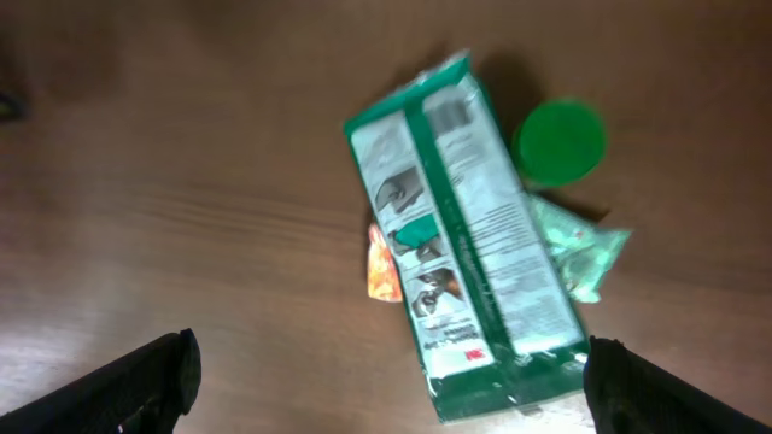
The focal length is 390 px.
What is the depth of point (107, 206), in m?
0.437
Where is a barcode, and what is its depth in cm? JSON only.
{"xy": [449, 116], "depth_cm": 35.6}
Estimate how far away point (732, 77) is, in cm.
37.7
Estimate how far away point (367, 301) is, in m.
0.409
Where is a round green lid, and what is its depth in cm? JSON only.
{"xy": [559, 144], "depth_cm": 30.9}
